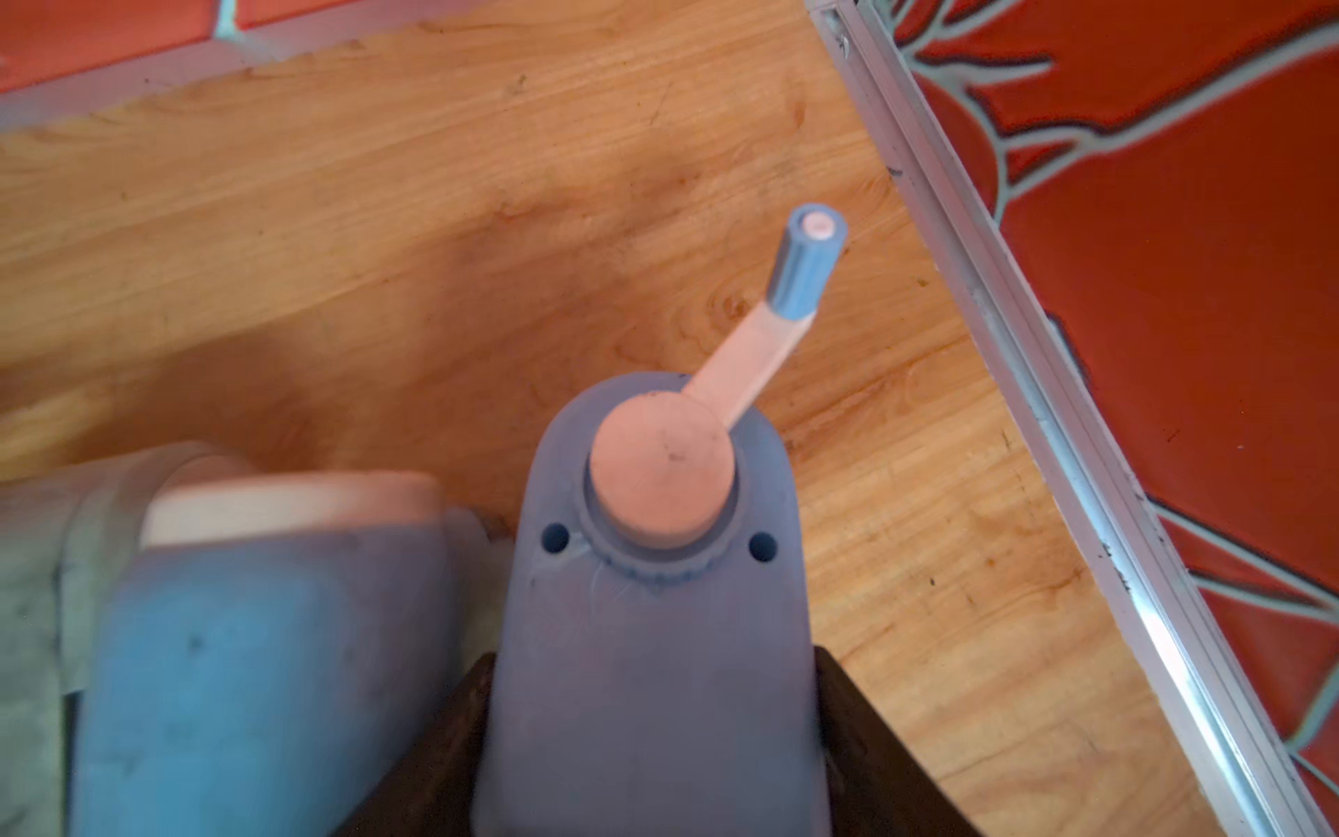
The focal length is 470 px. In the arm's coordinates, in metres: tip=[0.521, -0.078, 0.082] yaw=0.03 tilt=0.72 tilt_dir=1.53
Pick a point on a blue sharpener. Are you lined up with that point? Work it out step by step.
Blue sharpener: pixel (653, 616)
Going straight down, the gripper lands at: (647, 622)
Error right in the image ≈ -0.003 m
Error up in the image ≈ 0.013 m
Image right, in the arm's axes = (cos(yaw), sin(yaw)) = (cos(0.03), sin(0.03)) = (1.000, 0.030)
Image up, in the arm's axes = (-sin(yaw), cos(yaw)) = (-0.030, 1.000)
Move = error right × image right + error up × image up = -0.003 × (1.000, 0.030) + 0.013 × (-0.030, 1.000) = (-0.003, 0.013) m
New position = tip + move = (0.521, -0.078) + (-0.003, 0.013) = (0.518, -0.065) m
Distance to move = √((-0.003)² + 0.013²) = 0.013 m
Lined up (within 0.02 m)? 0.013 < 0.02, so yes
